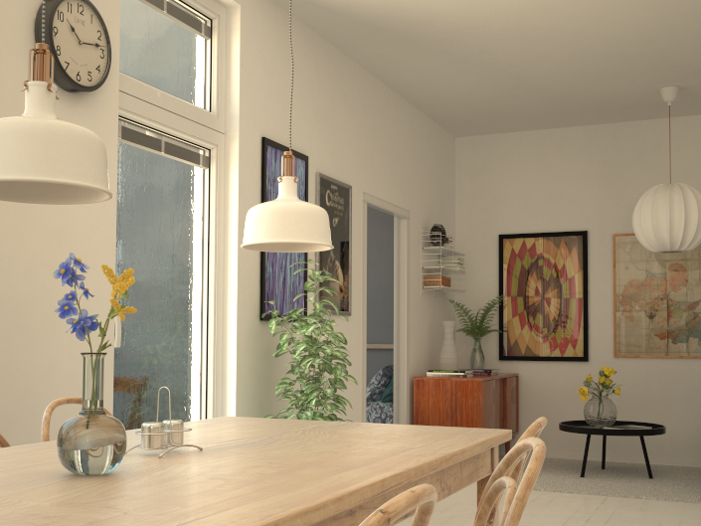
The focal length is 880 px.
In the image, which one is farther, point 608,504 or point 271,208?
point 608,504

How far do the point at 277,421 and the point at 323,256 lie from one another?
295cm

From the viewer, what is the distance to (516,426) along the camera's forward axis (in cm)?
771

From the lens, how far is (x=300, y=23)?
17.4 feet

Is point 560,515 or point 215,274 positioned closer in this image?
point 215,274

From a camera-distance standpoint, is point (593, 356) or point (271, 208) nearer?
point (271, 208)

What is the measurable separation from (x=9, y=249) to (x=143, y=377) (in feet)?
3.53

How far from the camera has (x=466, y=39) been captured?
18.4ft

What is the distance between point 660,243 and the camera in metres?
6.44

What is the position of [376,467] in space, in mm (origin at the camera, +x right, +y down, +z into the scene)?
(48, 380, 1623)

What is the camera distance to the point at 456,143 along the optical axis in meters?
8.27

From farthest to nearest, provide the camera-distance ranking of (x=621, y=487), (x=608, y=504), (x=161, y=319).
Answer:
(x=621, y=487) → (x=608, y=504) → (x=161, y=319)

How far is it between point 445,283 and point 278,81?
2.85 meters

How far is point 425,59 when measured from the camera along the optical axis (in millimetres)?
6010

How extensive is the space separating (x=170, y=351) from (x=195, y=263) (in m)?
0.48

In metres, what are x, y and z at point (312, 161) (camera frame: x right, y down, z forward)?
(-0.23, -0.62, 5.41)

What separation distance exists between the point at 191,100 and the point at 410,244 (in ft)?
9.75

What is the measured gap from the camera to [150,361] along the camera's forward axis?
158 inches

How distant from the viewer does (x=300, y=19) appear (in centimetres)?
528

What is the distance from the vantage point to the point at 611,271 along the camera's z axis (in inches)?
300

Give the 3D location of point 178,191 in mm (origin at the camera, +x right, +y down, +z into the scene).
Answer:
(-835, -347, 4277)

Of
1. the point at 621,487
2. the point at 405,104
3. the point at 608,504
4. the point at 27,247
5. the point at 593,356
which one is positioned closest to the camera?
the point at 27,247

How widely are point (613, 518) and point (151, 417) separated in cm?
271
